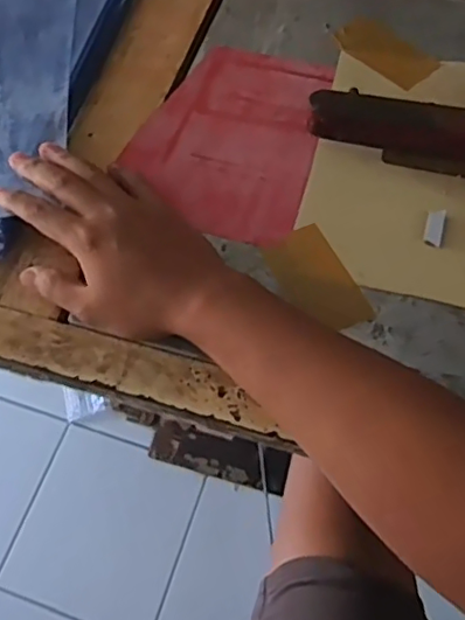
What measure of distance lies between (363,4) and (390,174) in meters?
0.200

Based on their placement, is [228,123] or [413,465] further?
[228,123]

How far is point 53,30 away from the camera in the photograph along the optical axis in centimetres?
56.3

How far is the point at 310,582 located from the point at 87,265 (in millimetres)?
367

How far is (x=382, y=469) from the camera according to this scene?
0.363 m

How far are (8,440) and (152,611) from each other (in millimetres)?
428

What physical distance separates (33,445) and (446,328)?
1113 mm

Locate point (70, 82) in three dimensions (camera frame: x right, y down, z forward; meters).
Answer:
(-0.135, -0.193, 0.534)

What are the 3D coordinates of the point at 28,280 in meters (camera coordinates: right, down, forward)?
(-0.145, -0.025, 0.481)

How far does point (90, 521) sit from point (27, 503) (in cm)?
12.9

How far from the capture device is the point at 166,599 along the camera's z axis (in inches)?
50.07

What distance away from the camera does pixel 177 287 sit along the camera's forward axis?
42.5 cm

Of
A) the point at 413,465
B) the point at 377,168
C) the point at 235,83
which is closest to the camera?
the point at 413,465

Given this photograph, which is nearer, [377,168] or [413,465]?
[413,465]

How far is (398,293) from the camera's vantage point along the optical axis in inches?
18.16

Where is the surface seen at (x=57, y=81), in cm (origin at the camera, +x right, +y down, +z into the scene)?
(-14.6, -19.4, 53.5)

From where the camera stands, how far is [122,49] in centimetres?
58.4

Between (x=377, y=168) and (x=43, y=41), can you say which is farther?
(x=43, y=41)

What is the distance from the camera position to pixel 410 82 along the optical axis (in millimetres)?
538

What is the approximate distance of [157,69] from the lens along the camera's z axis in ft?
1.874

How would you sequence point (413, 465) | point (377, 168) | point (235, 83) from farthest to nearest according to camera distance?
1. point (235, 83)
2. point (377, 168)
3. point (413, 465)

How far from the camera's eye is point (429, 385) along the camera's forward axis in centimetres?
37.8
